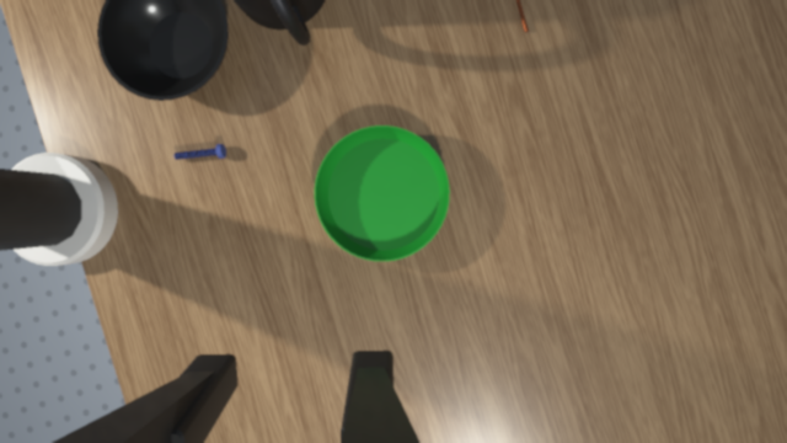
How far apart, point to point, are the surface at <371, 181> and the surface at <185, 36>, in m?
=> 0.19 m
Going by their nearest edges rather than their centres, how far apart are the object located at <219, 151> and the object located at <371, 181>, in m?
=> 0.08 m
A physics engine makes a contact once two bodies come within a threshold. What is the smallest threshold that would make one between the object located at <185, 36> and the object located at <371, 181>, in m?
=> 0.10 m
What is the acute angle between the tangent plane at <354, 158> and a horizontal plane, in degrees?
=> 0°
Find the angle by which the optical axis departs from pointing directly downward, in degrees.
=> 4°
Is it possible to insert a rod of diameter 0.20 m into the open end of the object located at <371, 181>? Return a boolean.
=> false
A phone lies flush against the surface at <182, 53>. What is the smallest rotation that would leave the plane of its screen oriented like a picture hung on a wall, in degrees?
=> 90°
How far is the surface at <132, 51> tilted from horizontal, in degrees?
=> 48°
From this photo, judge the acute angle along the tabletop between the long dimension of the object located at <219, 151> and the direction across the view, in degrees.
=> 6°
